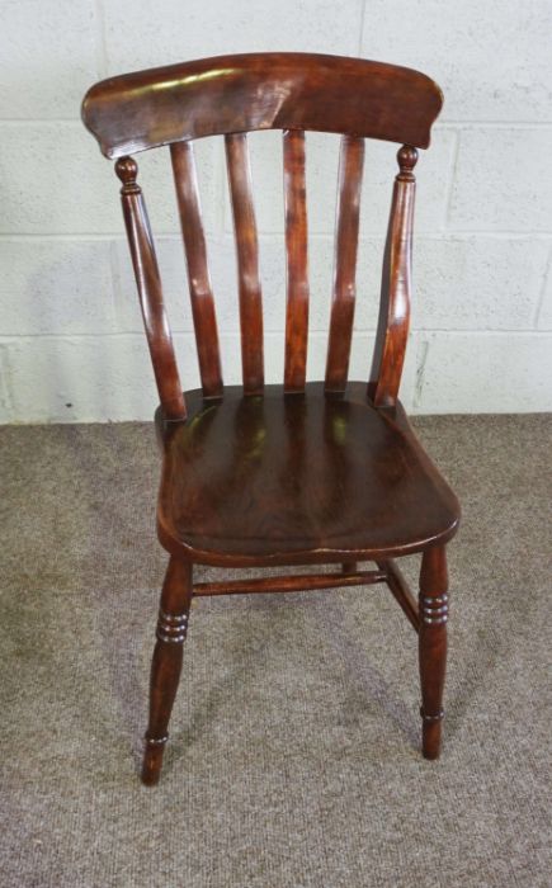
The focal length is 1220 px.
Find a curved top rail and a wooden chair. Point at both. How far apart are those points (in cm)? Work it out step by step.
Curved top rail: pixel (260, 100), depth ≈ 165.1 cm
Wooden chair: pixel (286, 429), depth ≈ 171.1 cm
Offset in the image plane ≈ 44.4 cm
Depth offset = 171.1 − 165.1 = 6.0 cm
Distance = √(offset in the image plane² + depth offset²) = √(44.4² + 6.0²) = 44.8 cm
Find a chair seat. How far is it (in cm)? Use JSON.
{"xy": [297, 480], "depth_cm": 159.8}
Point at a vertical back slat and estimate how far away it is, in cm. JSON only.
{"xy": [245, 263], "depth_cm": 172.4}
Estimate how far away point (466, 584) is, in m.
2.063
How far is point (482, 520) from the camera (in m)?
2.219
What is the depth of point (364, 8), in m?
2.091
